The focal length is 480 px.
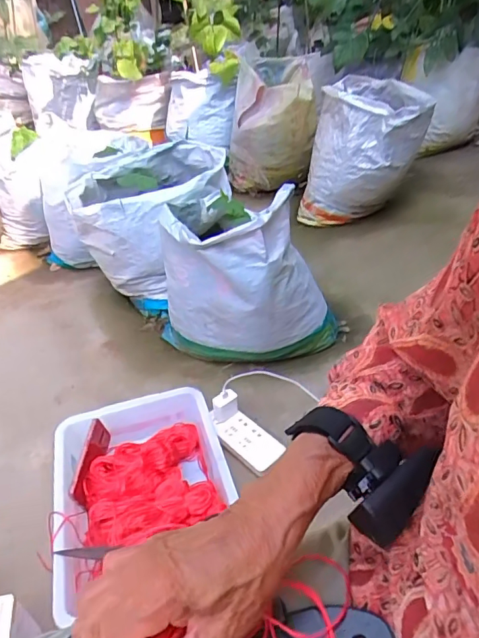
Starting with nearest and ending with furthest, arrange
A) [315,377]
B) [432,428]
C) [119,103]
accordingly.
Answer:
[432,428]
[315,377]
[119,103]

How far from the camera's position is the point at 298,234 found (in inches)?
70.43

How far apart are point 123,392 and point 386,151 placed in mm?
1143

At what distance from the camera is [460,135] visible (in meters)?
2.30

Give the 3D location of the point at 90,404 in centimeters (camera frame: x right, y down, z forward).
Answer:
(-38.0, 21.8, 122.3)

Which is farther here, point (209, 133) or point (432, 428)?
point (209, 133)

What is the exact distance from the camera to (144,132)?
2.44 meters

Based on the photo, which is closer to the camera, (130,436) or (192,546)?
(192,546)

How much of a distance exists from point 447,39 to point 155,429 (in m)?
2.07

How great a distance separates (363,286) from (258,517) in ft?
4.21

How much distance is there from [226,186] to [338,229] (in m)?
0.58

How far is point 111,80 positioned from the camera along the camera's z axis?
8.281ft

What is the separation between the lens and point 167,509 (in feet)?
2.66

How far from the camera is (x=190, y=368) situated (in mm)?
1252

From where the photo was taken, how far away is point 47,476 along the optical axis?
1.00 metres

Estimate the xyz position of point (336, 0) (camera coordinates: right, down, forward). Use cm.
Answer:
(46.8, -154.4, 231.6)

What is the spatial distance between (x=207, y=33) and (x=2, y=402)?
1756 millimetres

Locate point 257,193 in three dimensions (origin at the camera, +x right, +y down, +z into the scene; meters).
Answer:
(0.080, -0.553, 2.104)

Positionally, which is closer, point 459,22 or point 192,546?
point 192,546

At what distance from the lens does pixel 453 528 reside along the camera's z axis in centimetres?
27.9

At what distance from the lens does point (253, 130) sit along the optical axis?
1.93m

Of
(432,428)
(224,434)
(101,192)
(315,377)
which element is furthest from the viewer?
(101,192)

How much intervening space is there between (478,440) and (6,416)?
1.16 m
